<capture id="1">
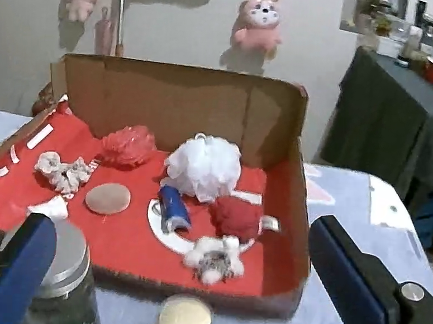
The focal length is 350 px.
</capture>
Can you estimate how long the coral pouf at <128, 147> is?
8.3 centimetres
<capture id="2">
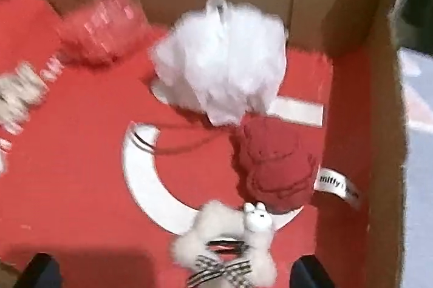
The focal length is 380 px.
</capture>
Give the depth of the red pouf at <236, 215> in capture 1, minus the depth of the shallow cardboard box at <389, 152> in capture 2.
18.6 centimetres
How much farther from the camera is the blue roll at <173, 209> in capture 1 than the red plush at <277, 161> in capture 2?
16.1 centimetres
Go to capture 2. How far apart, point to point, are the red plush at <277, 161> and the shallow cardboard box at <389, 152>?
6.7 centimetres
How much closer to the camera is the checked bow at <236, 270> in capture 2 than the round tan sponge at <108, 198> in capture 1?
20.5 centimetres
